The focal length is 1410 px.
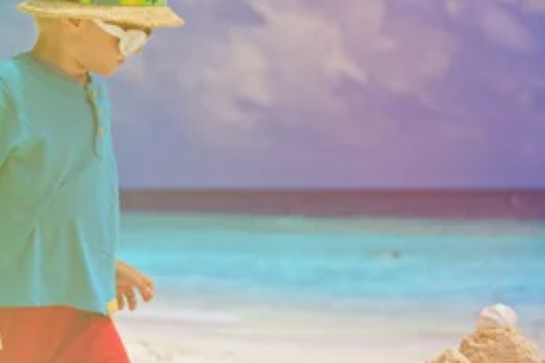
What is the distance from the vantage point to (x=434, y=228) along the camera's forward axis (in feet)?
111

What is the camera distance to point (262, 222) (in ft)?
123

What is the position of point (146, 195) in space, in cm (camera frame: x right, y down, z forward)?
(-584, 66, 6664)

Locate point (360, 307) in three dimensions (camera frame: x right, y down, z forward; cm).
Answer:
(91, 131, 1459)

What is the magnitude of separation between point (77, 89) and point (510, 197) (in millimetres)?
59308

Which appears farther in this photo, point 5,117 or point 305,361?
point 305,361

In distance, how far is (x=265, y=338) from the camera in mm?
11439

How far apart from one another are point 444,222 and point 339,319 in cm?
2460

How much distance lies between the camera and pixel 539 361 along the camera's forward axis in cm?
356

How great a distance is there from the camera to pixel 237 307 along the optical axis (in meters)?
14.4

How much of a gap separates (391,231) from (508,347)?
1142 inches

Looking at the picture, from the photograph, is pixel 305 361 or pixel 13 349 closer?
pixel 13 349

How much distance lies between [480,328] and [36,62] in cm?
131

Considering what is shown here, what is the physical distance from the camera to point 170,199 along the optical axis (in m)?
61.6

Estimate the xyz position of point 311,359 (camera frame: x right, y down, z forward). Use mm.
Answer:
(272, 1256, 9885)

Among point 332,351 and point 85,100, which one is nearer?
point 85,100

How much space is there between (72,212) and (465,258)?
2002cm

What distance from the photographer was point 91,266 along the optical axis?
3.47 m

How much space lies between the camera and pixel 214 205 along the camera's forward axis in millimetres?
53840

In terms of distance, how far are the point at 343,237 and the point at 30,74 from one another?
1043 inches

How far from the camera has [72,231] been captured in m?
3.44
